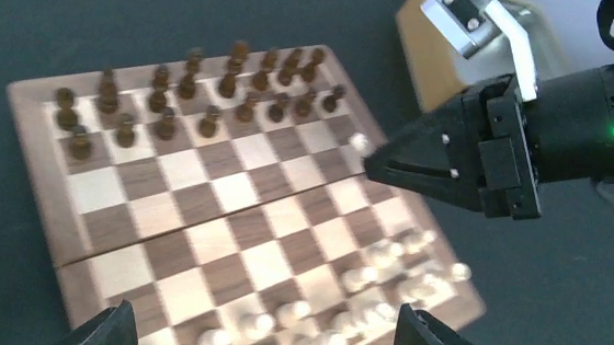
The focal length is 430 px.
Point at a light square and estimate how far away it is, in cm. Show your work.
Position in the image: (95, 188)
Opposite edges: (72, 195), (120, 183)
Apparent size = √((120 - 72)² + (195 - 183)²) = 49 px
Physical size ≈ 3.1 cm
Depth = focal length × physical size / apparent size = 430 × 3.1 / 49 = 27.2 cm
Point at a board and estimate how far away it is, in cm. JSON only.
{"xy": [237, 223], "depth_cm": 31.0}
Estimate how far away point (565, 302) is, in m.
0.408
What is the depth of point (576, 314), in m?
0.406
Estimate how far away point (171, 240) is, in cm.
28.9
